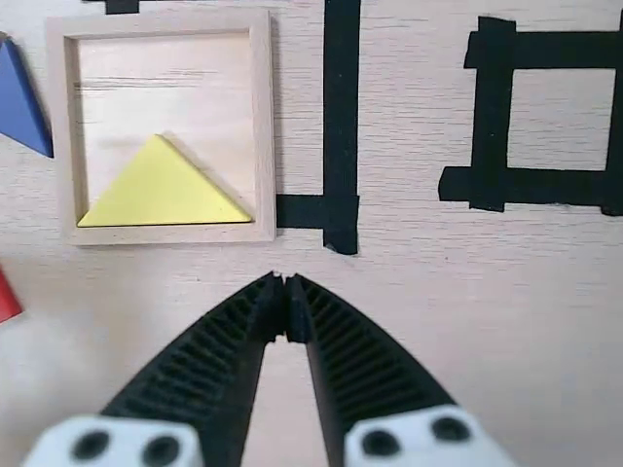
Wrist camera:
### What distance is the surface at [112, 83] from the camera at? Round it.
24 cm

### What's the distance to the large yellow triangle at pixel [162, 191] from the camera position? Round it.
24 cm

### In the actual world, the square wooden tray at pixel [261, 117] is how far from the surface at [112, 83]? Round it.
8 cm

